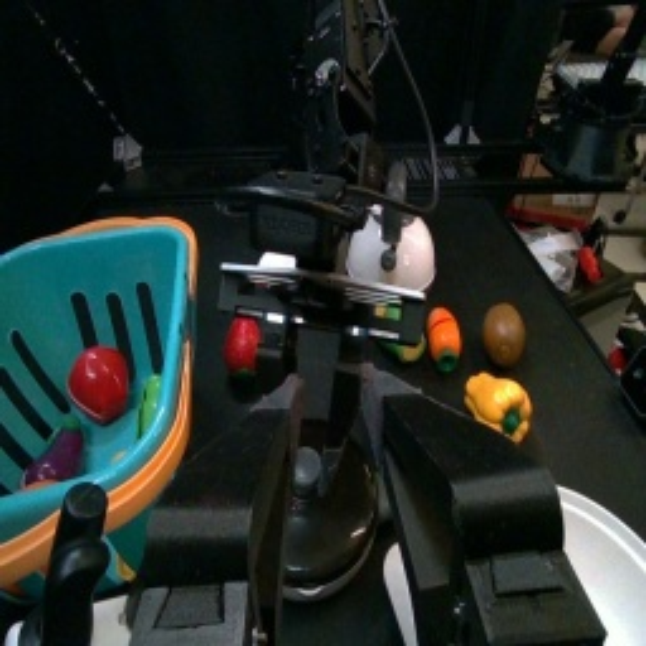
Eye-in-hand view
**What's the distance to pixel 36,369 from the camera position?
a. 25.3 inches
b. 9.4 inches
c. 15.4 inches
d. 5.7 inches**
c.

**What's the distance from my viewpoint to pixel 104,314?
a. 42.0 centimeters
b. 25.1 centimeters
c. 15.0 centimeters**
a.

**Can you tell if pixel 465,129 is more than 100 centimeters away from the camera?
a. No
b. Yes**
a.

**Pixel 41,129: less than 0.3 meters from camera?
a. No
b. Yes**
a.

